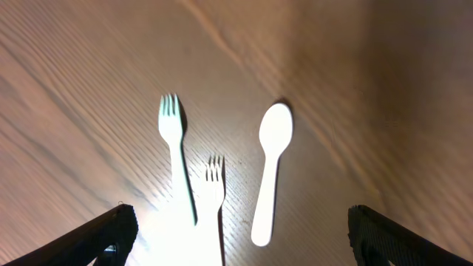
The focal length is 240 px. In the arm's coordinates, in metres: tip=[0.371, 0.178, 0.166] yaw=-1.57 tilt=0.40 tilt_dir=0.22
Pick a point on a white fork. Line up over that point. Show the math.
White fork: pixel (170, 122)
Where the gripper would land: (252, 153)
Offset right in the image ≈ -0.090 m
Offset up in the image ≈ 0.034 m
Image right, in the arm's axes = (cos(yaw), sin(yaw)) = (cos(-1.57), sin(-1.57)) = (0.001, -1.000)
Image up, in the arm's axes = (-sin(yaw), cos(yaw)) = (1.000, 0.001)
Move = offset right × image right + offset up × image up = -0.090 × (0.001, -1.000) + 0.034 × (1.000, 0.001) = (0.034, 0.090) m
Target = tip + move = (0.371, 0.178) + (0.034, 0.090) = (0.405, 0.268) m
Distance to move = √(0.034² + 0.090²) = 0.096 m
Lined up before moving (within 0.02 m)? 0.096 ≥ 0.02, so no
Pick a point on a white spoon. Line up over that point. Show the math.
White spoon: pixel (276, 123)
Where the gripper would land: (252, 153)
Offset right in the image ≈ 0.026 m
Offset up in the image ≈ 0.035 m
Image right, in the arm's axes = (cos(yaw), sin(yaw)) = (cos(-1.57), sin(-1.57)) = (0.001, -1.000)
Image up, in the arm's axes = (-sin(yaw), cos(yaw)) = (1.000, 0.001)
Move = offset right × image right + offset up × image up = 0.026 × (0.001, -1.000) + 0.035 × (1.000, 0.001) = (0.035, -0.026) m
Target = tip + move = (0.371, 0.178) + (0.035, -0.026) = (0.406, 0.152) m
Distance to move = √(0.035² + (-0.026)²) = 0.044 m
Lined up before moving (within 0.02 m)? 0.044 ≥ 0.02, so no
